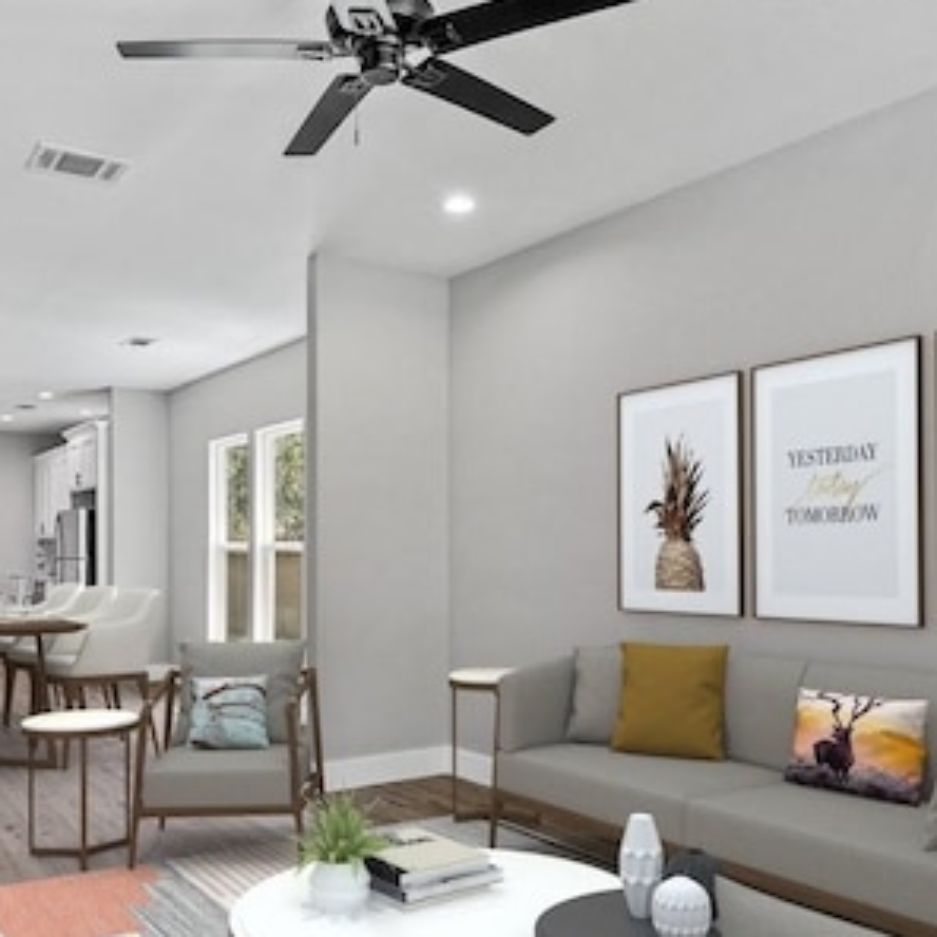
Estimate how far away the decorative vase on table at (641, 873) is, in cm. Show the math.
Edge pixels: (641, 812), (641, 920)
True size ≈ 24.7 cm
Apparent size = 920 - 812 = 108 px
Focal length ≈ 1040 px
Distance from the camera = focal length · true size / apparent size = 1040 · 24.7 / 108 = 237.9 cm
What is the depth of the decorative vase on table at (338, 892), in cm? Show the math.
Edge pixels: (307, 890), (371, 890)
True size ≈ 15.3 cm
Apparent size = 371 - 307 = 64 px
Distance from the camera = focal length · true size / apparent size = 1040 · 15.3 / 64 = 248.6 cm
